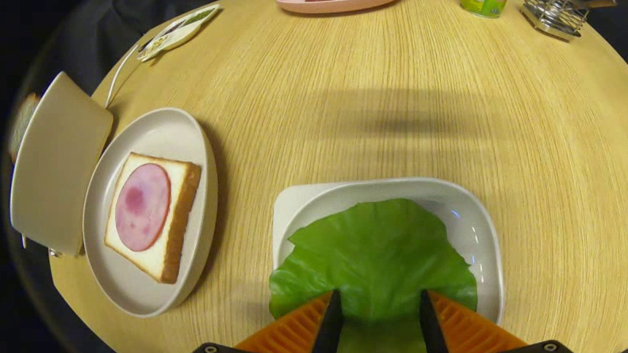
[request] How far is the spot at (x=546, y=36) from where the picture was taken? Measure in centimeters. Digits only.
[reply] 19.3
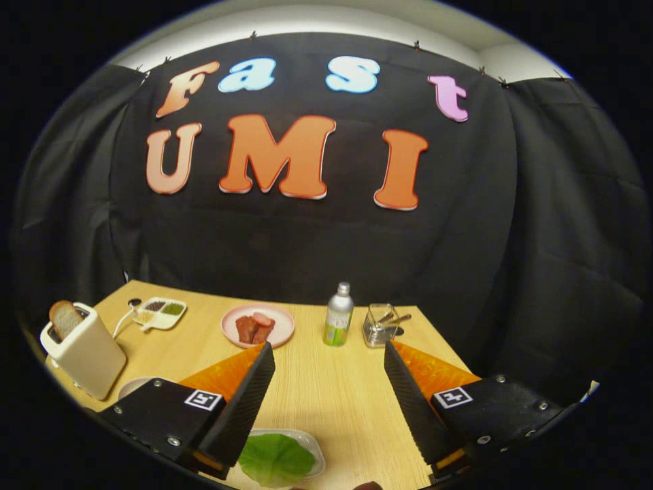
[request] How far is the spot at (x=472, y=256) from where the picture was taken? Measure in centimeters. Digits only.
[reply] 70.7
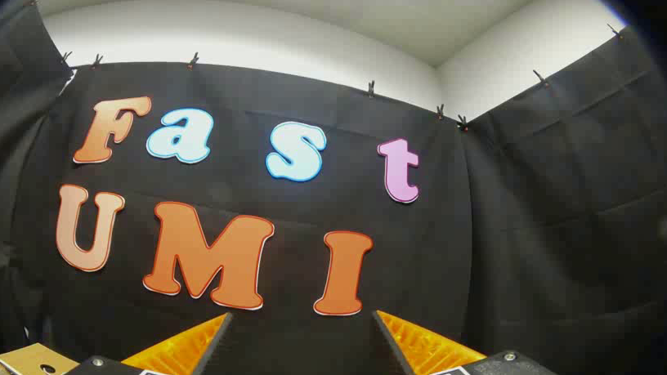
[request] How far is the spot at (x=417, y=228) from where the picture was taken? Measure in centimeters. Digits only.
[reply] 88.6
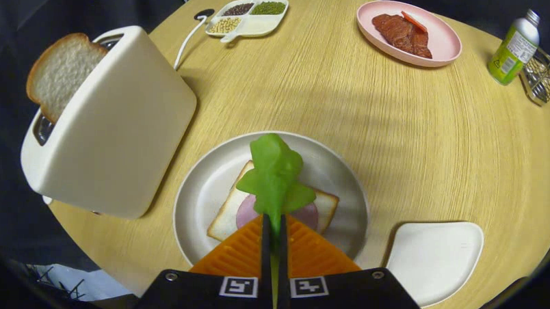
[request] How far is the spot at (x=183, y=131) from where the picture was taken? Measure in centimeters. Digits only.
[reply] 27.2
